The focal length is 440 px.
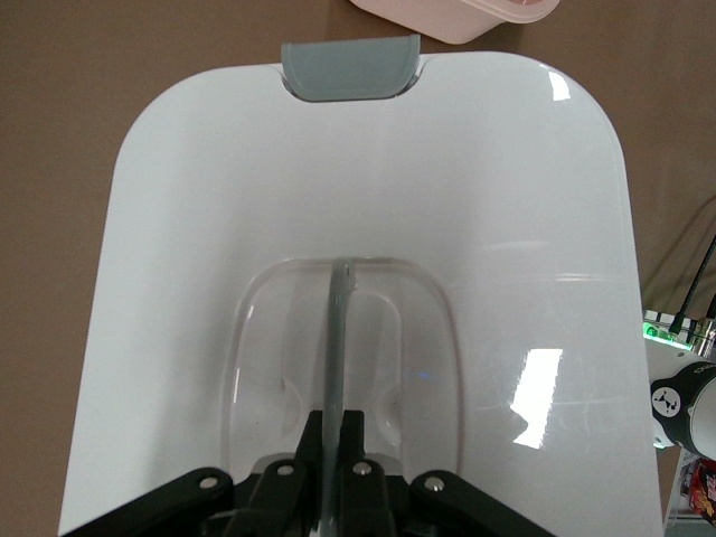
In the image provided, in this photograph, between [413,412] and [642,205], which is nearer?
[413,412]

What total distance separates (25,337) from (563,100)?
1.592 feet

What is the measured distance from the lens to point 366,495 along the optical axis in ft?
0.34

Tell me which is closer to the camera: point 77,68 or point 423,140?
point 423,140

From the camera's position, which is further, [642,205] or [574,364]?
[642,205]

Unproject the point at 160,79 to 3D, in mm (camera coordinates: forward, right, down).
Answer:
(415, -194, -187)

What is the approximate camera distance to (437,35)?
0.48 m

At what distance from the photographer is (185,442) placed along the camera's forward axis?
181 millimetres

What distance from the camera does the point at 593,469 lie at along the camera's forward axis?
0.518 ft

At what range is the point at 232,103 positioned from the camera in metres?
0.19

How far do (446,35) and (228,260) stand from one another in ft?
1.34

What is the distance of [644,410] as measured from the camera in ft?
0.52

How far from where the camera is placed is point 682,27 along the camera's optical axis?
0.62 metres

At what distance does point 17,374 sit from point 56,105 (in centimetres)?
25.6

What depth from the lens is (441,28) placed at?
465 millimetres

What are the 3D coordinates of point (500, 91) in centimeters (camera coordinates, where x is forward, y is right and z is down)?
(18.2, 5.9, -7.7)

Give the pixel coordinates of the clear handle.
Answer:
[339,324]

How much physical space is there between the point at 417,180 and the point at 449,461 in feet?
0.39
